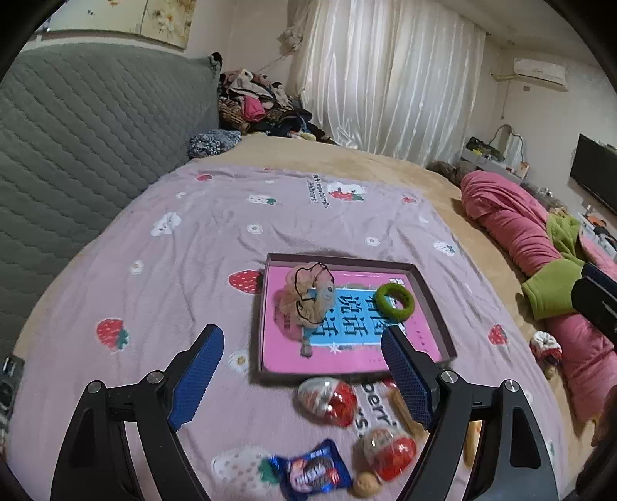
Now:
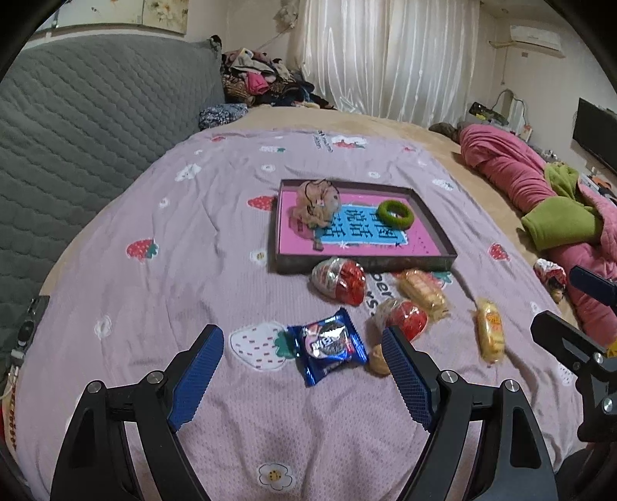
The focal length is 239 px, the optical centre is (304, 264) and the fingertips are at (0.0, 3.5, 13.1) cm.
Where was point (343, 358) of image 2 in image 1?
[327, 489]
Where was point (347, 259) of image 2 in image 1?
[339, 379]
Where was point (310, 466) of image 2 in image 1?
out of view
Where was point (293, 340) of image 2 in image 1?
[277, 468]
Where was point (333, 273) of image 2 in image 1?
[322, 401]
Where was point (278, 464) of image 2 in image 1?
out of view
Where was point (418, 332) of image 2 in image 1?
[404, 468]
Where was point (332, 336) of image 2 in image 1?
[317, 470]
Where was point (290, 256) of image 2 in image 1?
[275, 373]
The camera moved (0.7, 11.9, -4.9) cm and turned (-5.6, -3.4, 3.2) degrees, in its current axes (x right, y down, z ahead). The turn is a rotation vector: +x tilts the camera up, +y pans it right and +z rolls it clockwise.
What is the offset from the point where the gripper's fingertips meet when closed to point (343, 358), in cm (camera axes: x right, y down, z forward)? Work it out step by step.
Same point in image 1: (327, 489)
Lens distortion: too large to triangulate
Estimated depth ≈ 23.3 cm
Right of the camera ≈ 4.0 cm
Down from the camera ≈ 9.8 cm
Offset = (right, down, depth) − fingertips = (4.0, 9.8, 23.3) − (0.0, 3.5, 13.1) = (4.0, 6.3, 10.2) cm
Between the fingers? no
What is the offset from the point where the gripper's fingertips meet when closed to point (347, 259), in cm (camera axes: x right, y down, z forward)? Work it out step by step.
Same point in image 1: (339, 379)
Lens distortion: too large to triangulate
Estimated depth ≈ 33.5 cm
Right of the camera = (x − centre x) × depth ÷ focal length = (347 − 304) × 33.5 ÷ 239 = 6.0 cm
Down from the camera = (y − centre y) × depth ÷ focal length = (259 − 264) × 33.5 ÷ 239 = -0.7 cm
Offset = (right, down, depth) − fingertips = (6.0, -0.7, 33.5) − (0.0, 3.5, 13.1) = (6.0, -4.2, 20.4) cm
Between the fingers? no
